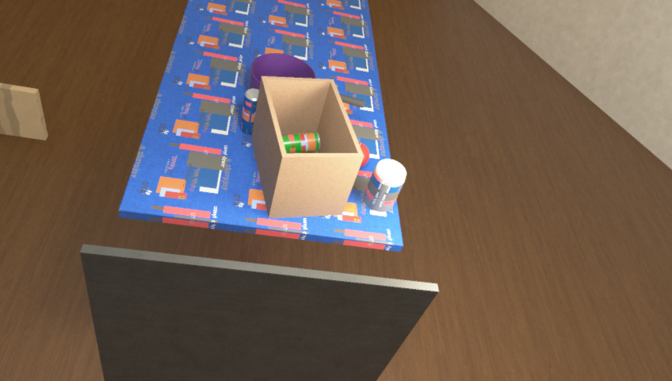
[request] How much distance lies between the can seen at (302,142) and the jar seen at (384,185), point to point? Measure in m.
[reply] ~0.26 metres
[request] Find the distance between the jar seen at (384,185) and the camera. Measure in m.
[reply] About 1.37 metres.
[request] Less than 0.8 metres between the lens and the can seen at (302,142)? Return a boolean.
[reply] false
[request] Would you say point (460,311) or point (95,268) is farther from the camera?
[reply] Farther: point (460,311)
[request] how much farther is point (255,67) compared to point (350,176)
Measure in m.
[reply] Close to 0.33 metres.
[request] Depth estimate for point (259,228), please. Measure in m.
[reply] Estimated at 1.32 metres.
